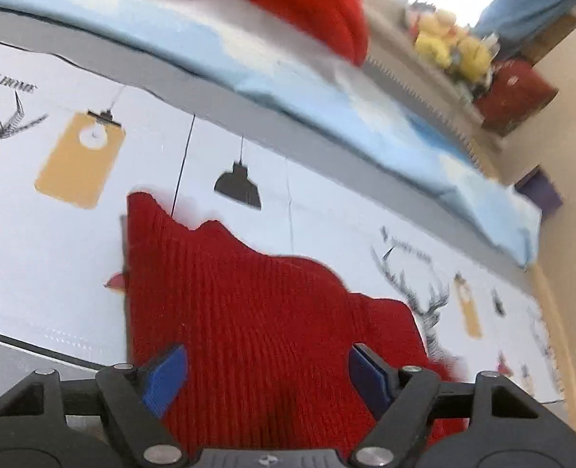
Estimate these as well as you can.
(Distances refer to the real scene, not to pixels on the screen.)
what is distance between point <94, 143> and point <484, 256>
About 82.7 centimetres apart.
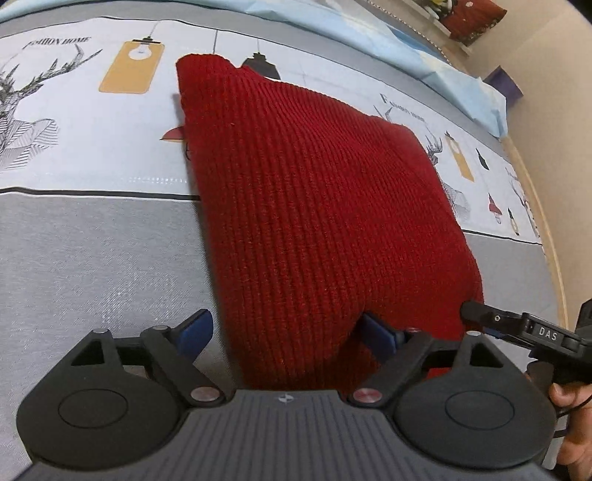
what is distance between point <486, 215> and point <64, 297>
About 66.2 centimetres apart.
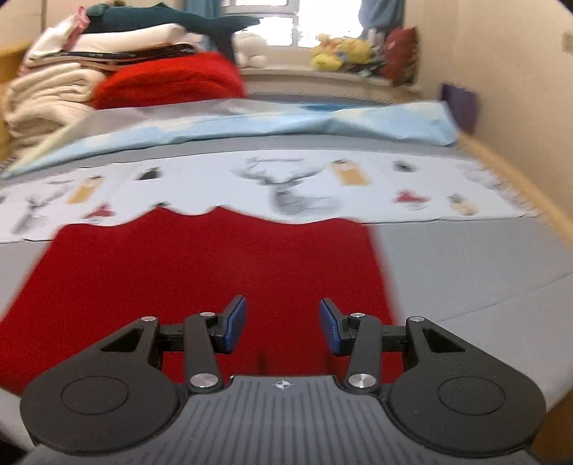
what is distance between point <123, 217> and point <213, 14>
About 188.7 centimetres apart.
